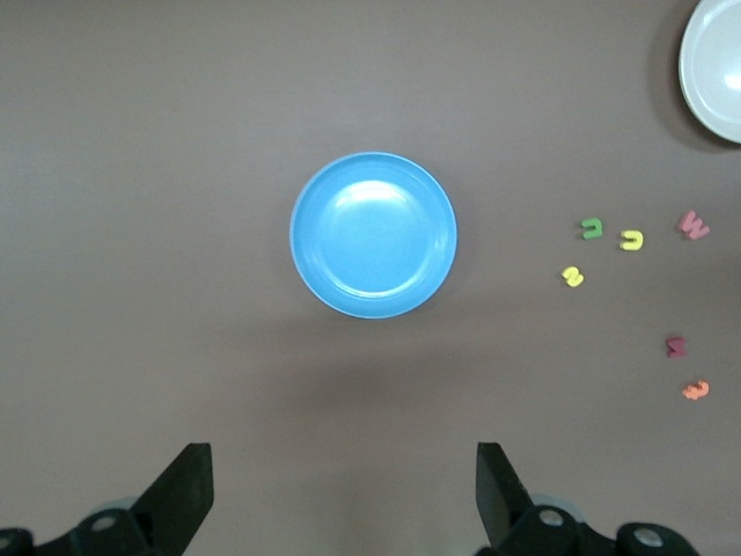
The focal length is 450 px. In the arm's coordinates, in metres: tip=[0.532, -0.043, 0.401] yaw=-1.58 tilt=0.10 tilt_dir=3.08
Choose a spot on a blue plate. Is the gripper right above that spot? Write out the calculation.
Blue plate: pixel (374, 234)
Going straight down, the gripper lands at: (367, 273)
Offset right in the image ≈ 0.010 m
Offset up in the image ≈ 0.048 m
Image right, in the arm's axes = (cos(yaw), sin(yaw)) = (cos(-1.58), sin(-1.58)) = (-0.009, -1.000)
Image up, in the arm's axes = (-sin(yaw), cos(yaw)) = (1.000, -0.009)
Move = offset right × image right + offset up × image up = 0.010 × (-0.009, -1.000) + 0.048 × (1.000, -0.009) = (0.048, -0.010) m
Target = tip + move = (0.532, -0.043) + (0.048, -0.010) = (0.580, -0.053) m
Length of the move = √(0.048² + (-0.010)²) = 0.049 m
Lined up (within 0.02 m)? 0.049 ≥ 0.02, so no
